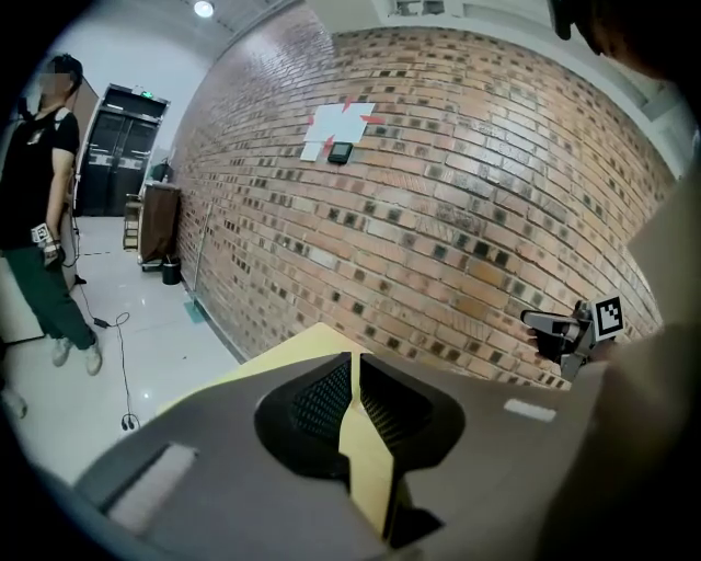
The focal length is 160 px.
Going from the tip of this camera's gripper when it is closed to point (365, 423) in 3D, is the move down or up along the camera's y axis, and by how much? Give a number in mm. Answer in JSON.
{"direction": "down", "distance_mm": 304}

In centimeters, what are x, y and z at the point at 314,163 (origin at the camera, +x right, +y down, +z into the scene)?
(-16.2, -48.8, 62.0)

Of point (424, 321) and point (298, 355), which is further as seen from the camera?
point (424, 321)

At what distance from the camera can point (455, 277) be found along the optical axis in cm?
47.8

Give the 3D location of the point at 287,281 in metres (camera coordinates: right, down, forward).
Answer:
(-0.304, 0.019, 0.740)

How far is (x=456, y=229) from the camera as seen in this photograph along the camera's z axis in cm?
46.0

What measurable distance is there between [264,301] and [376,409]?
0.887m

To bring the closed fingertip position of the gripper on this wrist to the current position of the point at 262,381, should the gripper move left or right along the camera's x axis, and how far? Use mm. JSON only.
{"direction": "left", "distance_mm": 50}

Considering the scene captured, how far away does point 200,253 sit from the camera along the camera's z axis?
3.690 ft

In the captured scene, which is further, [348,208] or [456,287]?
[348,208]

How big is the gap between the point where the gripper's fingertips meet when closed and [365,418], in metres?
0.375

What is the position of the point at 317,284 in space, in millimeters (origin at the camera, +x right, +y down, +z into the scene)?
(-148, 30, 678)

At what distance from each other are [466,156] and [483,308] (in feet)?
1.664

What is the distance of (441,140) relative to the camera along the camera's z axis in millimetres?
429

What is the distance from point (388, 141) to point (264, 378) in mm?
716

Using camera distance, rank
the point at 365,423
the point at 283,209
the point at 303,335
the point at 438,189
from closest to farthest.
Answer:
the point at 365,423
the point at 438,189
the point at 303,335
the point at 283,209

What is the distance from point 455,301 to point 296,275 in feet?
2.087

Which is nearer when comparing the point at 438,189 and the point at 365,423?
the point at 365,423

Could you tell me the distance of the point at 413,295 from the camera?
53.5cm

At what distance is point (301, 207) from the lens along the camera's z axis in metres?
0.667

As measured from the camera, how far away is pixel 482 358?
0.459 metres

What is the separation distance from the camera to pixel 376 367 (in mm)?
85

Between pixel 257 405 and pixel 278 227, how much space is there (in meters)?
0.805

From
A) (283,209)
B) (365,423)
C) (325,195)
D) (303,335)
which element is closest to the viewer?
(365,423)

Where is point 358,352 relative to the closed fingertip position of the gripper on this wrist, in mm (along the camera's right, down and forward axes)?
(15, 229, 476)

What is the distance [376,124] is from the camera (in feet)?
1.647

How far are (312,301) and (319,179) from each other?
1.713ft
